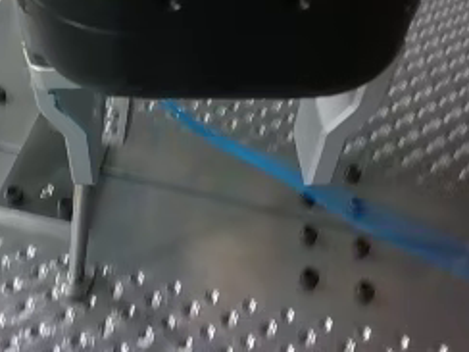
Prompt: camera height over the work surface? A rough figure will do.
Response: approximately 270 mm

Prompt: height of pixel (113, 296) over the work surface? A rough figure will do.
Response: approximately 0 mm

